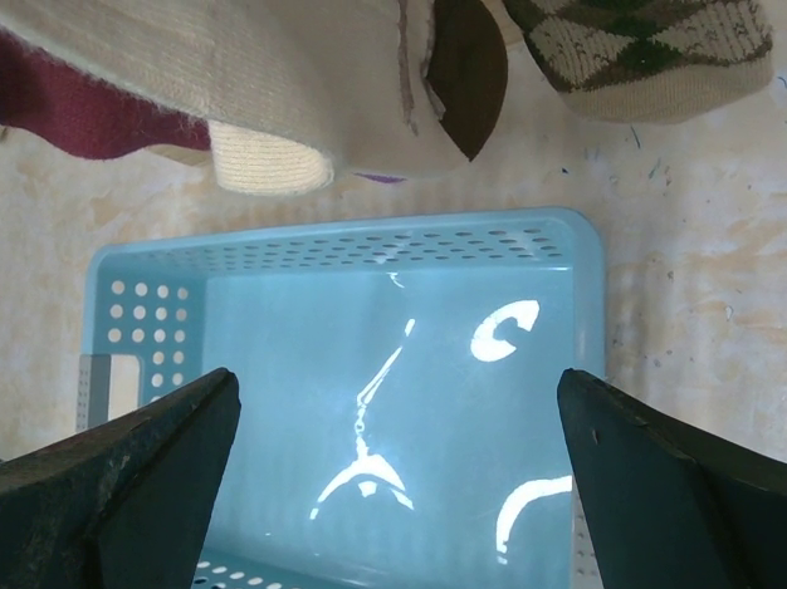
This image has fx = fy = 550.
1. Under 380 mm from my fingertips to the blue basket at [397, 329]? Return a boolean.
true
